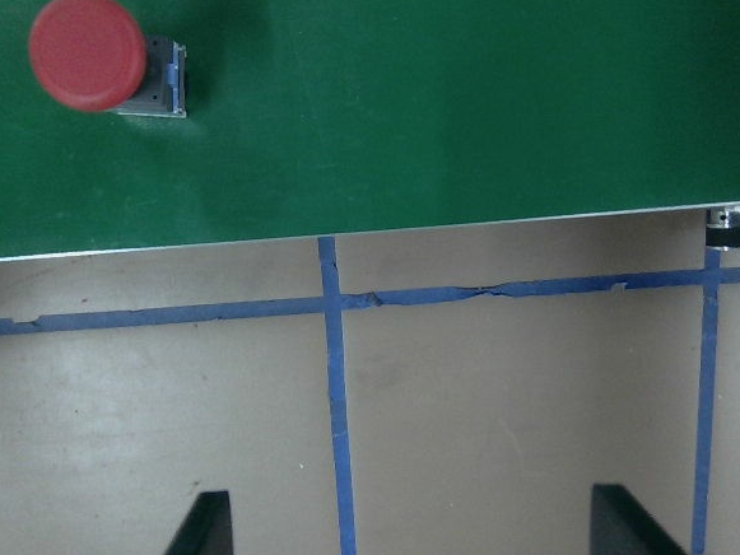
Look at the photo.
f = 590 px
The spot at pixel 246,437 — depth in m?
0.371
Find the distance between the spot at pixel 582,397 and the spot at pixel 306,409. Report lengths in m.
0.177
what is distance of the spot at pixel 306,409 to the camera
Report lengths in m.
0.370
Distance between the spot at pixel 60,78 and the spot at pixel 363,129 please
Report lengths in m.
0.125
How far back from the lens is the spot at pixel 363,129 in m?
0.273
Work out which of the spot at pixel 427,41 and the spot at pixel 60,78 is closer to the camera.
spot at pixel 60,78
